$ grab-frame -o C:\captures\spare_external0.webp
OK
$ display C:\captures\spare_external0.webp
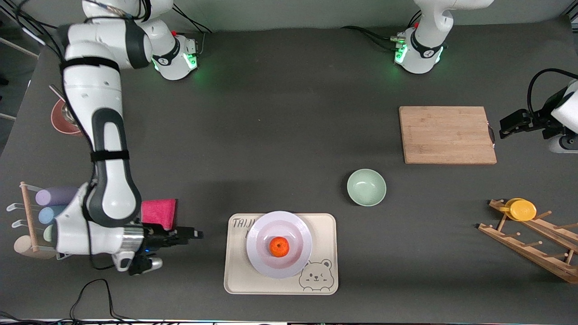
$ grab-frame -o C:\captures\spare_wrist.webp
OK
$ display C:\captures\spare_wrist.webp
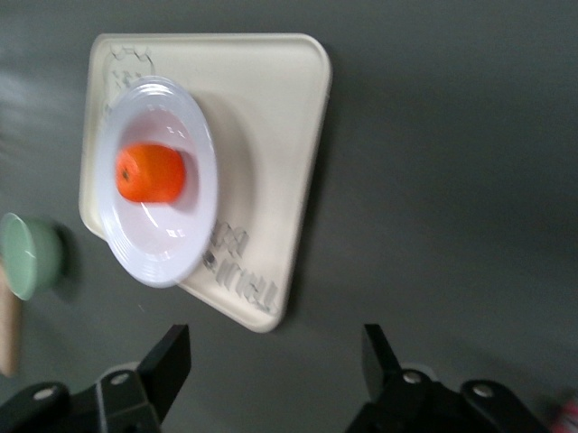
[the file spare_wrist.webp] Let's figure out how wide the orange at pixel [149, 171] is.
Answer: 7 cm.
